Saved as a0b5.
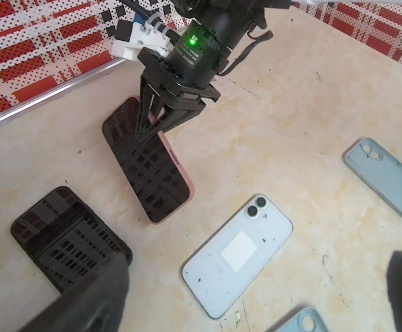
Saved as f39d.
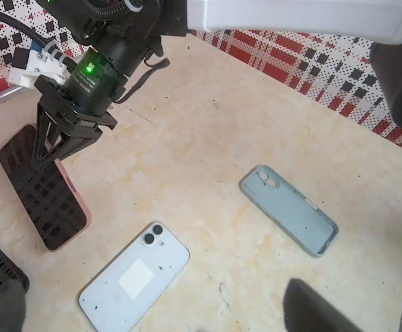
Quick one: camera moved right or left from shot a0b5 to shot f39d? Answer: Right
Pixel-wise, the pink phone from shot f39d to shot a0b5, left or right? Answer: Right
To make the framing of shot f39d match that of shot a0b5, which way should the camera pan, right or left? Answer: Left
